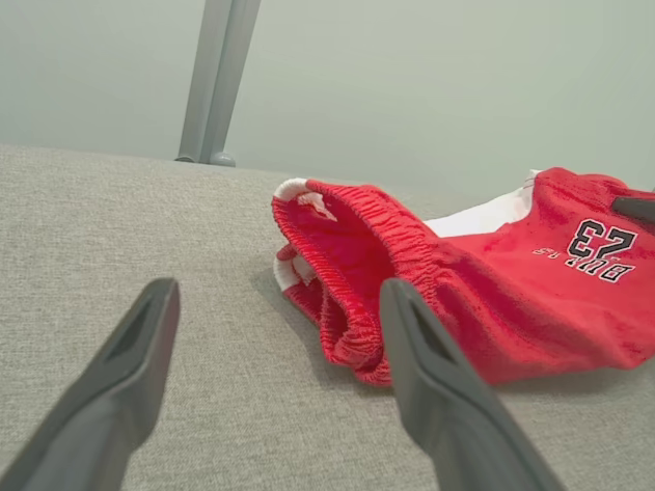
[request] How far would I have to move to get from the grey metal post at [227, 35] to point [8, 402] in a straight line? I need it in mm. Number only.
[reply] 579
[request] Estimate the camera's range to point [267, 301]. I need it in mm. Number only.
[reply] 263
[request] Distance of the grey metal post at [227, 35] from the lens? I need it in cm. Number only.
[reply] 64.6
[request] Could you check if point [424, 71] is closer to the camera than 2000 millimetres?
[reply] yep
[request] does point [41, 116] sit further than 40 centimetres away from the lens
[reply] yep
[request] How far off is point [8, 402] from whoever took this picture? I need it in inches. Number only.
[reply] 6.5
